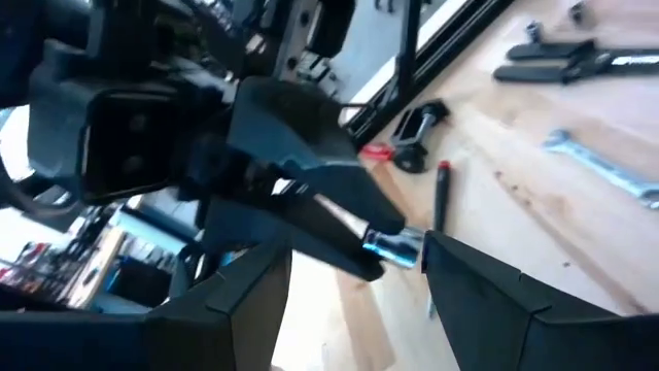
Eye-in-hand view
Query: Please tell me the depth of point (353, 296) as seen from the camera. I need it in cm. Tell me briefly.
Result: Around 38.3 cm.
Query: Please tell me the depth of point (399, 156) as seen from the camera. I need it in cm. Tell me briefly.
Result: Around 41.1 cm.
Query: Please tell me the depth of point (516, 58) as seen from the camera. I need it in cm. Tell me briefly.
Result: Around 38.7 cm.
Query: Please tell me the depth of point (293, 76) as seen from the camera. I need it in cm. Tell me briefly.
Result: Around 15.7 cm.
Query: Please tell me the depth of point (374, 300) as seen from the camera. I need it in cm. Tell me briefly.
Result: Around 35.8 cm.
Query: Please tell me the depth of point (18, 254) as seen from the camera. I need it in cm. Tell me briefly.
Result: Around 290.8 cm.
